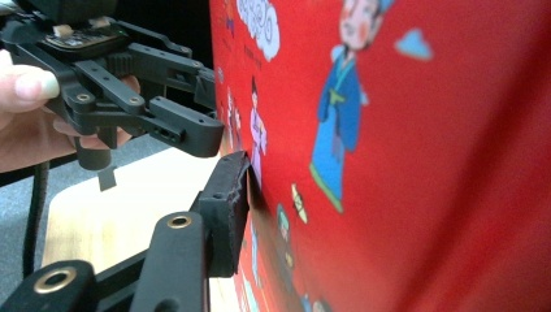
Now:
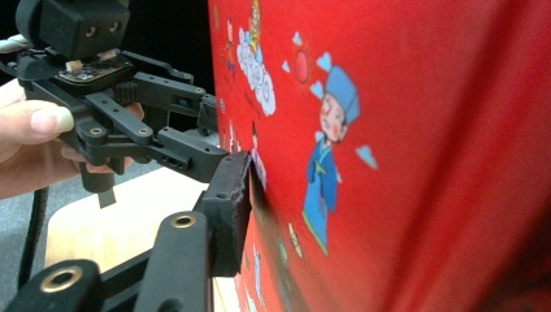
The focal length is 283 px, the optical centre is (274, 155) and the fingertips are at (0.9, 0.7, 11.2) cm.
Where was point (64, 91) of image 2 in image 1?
[52, 57]
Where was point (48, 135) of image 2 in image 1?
[34, 102]
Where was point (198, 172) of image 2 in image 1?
[191, 145]
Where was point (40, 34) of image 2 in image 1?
out of view
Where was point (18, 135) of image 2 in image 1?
[3, 102]
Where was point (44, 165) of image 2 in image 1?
[40, 140]
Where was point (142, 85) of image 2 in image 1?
[137, 56]
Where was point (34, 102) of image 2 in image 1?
[20, 66]
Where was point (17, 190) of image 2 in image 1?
[12, 164]
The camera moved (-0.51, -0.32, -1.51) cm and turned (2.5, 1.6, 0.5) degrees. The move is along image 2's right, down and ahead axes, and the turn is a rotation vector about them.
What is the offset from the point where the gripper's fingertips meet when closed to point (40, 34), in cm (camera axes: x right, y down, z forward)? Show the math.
Match in image 1: out of view, so can't triangulate
Depth by eye ≈ 15.3 cm
Right of the camera ≈ -12.8 cm
Down from the camera ≈ -6.6 cm
From the fingertips = (right, down, depth) - fingertips = (-12.8, -6.6, 15.3) - (0.9, 0.7, 11.2) = (-13.7, -7.3, 4.1) cm
Between the fingers? no
